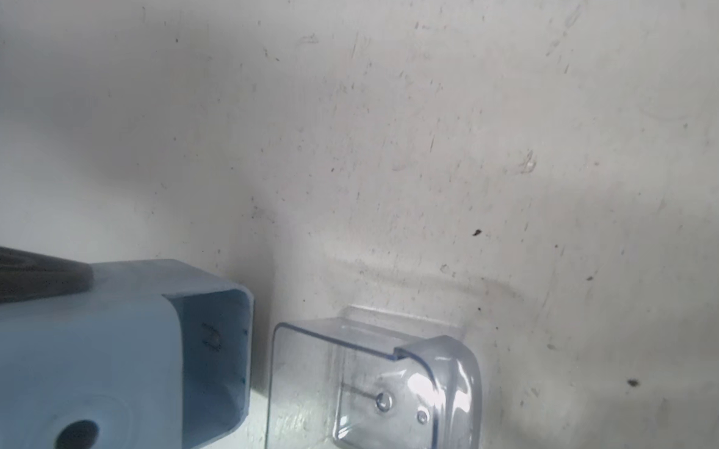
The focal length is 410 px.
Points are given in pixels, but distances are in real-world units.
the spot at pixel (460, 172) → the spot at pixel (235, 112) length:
10.4 centimeters
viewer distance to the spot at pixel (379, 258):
13.6 centimeters
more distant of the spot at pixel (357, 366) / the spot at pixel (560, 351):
the spot at pixel (357, 366)
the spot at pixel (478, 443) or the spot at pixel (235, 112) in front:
the spot at pixel (478, 443)
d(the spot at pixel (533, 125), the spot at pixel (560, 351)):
5.7 centimeters
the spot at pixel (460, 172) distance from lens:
12.1 centimeters
